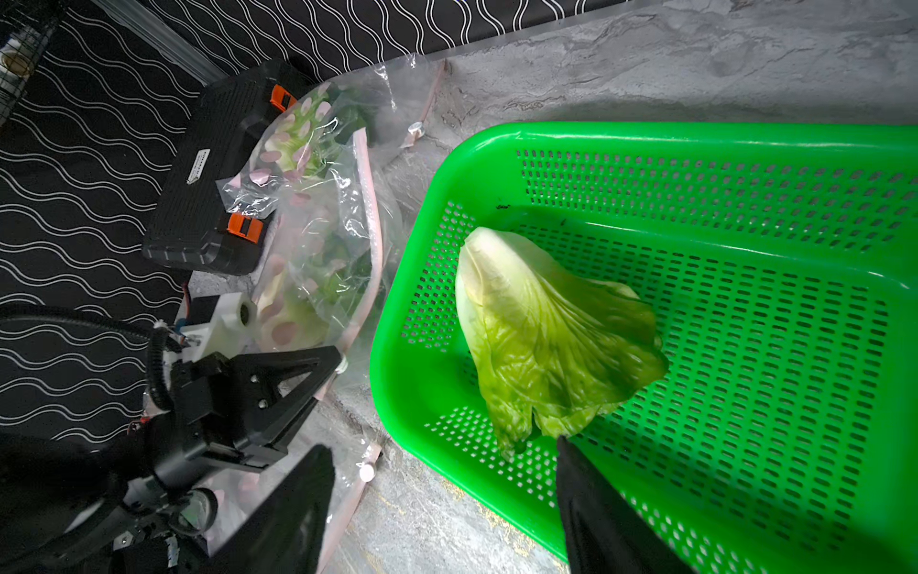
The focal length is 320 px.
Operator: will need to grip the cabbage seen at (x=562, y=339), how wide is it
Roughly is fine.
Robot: Maybe 14 centimeters.
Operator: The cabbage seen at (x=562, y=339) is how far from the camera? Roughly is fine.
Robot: Roughly 23 centimeters from the viewpoint.
